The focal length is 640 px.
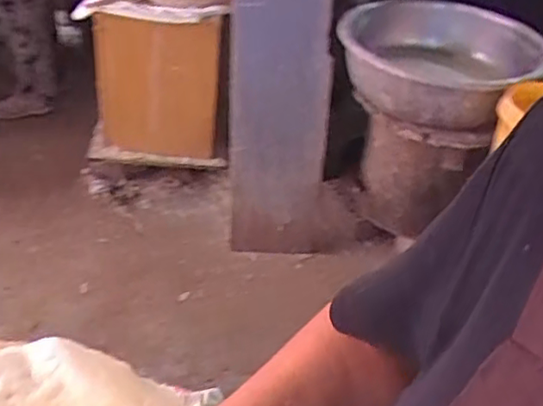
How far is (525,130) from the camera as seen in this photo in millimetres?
293

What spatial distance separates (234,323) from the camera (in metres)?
1.819

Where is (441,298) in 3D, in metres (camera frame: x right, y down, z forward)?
(0.085, 0.048, 0.323)

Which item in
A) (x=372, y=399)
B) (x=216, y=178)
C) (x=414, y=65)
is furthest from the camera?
(x=216, y=178)

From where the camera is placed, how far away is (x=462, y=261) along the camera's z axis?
0.308 meters

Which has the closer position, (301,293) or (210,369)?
(210,369)

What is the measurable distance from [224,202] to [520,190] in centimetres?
194.8

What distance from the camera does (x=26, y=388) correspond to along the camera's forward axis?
0.665 metres

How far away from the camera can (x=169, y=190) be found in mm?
2145

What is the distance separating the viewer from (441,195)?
5.884ft

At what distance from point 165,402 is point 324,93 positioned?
1.460 metres

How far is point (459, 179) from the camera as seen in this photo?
179.5 centimetres

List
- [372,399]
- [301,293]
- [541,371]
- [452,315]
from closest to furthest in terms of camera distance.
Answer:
[541,371], [452,315], [372,399], [301,293]

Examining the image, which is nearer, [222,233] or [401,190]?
[401,190]

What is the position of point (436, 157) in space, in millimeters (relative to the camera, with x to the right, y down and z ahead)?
(450, -125, 1754)

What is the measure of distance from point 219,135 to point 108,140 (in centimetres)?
37.2

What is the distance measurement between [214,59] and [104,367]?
1571 millimetres

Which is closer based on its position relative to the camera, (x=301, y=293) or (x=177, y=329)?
(x=177, y=329)

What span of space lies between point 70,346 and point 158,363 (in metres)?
1.041

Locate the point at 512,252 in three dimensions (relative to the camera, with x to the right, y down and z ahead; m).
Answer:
(0.101, 0.021, 0.271)

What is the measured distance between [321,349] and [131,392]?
1.018ft

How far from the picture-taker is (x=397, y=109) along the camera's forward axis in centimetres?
166.4

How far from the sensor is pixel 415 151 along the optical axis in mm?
1744
